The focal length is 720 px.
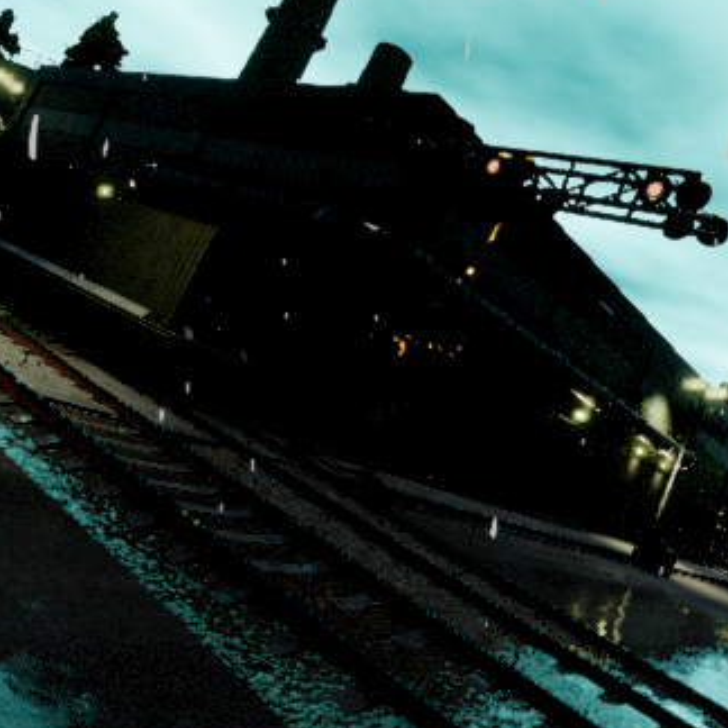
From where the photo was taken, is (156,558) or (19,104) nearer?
(156,558)

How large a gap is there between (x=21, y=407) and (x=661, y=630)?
14.5 meters

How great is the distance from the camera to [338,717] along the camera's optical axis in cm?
582

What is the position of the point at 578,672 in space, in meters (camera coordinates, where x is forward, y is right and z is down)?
(9.54, 2.89, 4.00)

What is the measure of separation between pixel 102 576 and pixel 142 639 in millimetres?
1091

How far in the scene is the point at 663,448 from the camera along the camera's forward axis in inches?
1507

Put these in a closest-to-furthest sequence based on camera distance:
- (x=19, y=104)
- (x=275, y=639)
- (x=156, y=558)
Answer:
(x=275, y=639) < (x=156, y=558) < (x=19, y=104)

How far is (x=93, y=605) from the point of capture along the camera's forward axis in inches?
249

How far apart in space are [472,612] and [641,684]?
9.15 feet

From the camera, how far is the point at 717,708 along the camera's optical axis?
10143 mm

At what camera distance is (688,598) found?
27072mm

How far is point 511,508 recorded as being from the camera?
29199 mm

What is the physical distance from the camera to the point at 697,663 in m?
14.7

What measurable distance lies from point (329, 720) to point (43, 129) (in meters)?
39.6

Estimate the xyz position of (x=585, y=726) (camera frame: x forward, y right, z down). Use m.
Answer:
(7.08, 2.20, 3.47)

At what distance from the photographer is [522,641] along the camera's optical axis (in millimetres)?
9211

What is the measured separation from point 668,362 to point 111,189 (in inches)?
1158

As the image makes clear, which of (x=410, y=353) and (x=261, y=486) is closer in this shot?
(x=261, y=486)

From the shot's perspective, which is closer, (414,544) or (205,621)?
(205,621)

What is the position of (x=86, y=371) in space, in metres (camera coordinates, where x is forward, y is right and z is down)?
(16.76, -5.85, 0.06)

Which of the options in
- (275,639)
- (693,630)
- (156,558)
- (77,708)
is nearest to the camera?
(77,708)

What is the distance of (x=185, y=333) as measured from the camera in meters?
17.3

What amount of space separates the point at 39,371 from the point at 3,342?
2.20 metres
